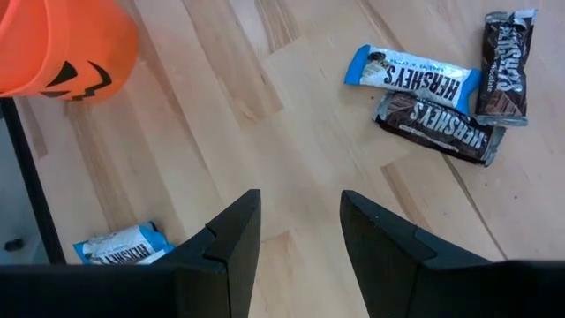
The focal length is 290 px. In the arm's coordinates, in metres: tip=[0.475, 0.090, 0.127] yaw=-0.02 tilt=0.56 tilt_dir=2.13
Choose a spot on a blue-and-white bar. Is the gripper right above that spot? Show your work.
Blue-and-white bar: at (414, 74)
Going straight down, the gripper lands at: (345, 196)
Offset right in the image ≈ 0.052 m
Offset up in the image ≈ 0.088 m
Image right, in the arm's axes = (cos(yaw), sin(yaw)) = (cos(-0.02), sin(-0.02)) = (1.000, -0.020)
Image up, in the arm's axes = (-sin(yaw), cos(yaw)) = (0.020, 1.000)
Move = offset right · image right + offset up · image up = 0.052 · (1.000, -0.020) + 0.088 · (0.020, 1.000) = (0.054, 0.087) m
New position = tip + move = (0.475, 0.090) + (0.054, 0.087) = (0.529, 0.177) m
Length of the move = √(0.054² + 0.087²) = 0.102 m
Lined up (within 0.02 m)? 0.102 ≥ 0.02, so no
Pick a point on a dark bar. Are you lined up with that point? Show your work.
Dark bar: at (439, 128)
Going straight down, the gripper lands at: (345, 196)
Offset right in the image ≈ 0.067 m
Offset up in the image ≈ 0.048 m
Image right, in the arm's axes = (cos(yaw), sin(yaw)) = (cos(-0.02), sin(-0.02)) = (1.000, -0.020)
Image up, in the arm's axes = (-sin(yaw), cos(yaw)) = (0.020, 1.000)
Move = offset right · image right + offset up · image up = 0.067 · (1.000, -0.020) + 0.048 · (0.020, 1.000) = (0.068, 0.047) m
New position = tip + move = (0.475, 0.090) + (0.068, 0.047) = (0.543, 0.137) m
Length of the move = √(0.068² + 0.047²) = 0.083 m
Lined up (within 0.02 m)? 0.083 ≥ 0.02, so no
